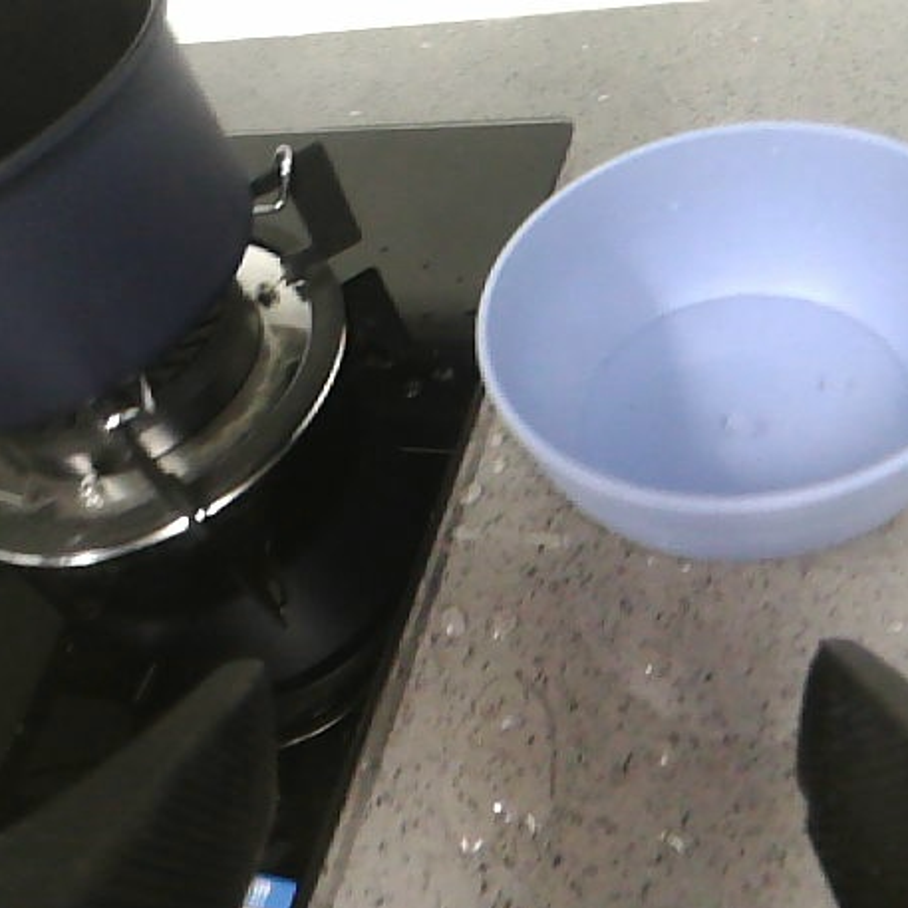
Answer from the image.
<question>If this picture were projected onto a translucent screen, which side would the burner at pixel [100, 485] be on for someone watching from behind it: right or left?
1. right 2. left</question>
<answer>1</answer>
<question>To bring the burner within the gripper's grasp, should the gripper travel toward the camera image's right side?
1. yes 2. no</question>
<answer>2</answer>
